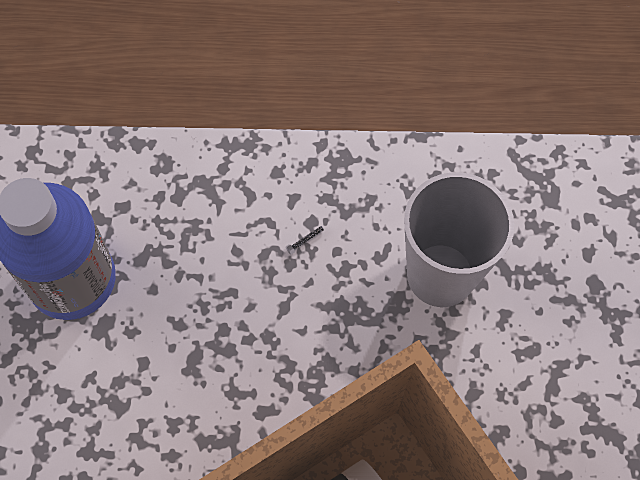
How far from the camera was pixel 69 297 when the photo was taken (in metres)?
0.647

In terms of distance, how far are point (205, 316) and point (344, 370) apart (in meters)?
0.098

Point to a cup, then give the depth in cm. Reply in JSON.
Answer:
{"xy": [454, 236], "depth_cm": 68.8}

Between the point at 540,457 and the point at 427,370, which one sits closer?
the point at 427,370

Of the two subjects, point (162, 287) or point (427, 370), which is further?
point (162, 287)

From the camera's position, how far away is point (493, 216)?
637 millimetres

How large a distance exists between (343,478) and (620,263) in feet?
0.815

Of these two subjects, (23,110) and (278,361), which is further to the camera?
(23,110)

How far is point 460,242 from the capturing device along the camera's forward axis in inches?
27.18

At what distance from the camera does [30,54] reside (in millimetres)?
1756

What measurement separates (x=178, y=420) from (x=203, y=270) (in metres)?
0.102

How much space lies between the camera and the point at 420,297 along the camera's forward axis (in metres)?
0.686

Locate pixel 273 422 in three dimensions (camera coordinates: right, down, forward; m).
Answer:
(-0.030, 0.116, 0.659)

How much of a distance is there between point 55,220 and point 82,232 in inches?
0.82

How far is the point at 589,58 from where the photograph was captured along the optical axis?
176.5 centimetres

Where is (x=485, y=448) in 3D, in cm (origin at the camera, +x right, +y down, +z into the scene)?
(8.5, 10.7, 53.4)

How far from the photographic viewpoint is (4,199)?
1.909 feet

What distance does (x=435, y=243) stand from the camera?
0.699 m
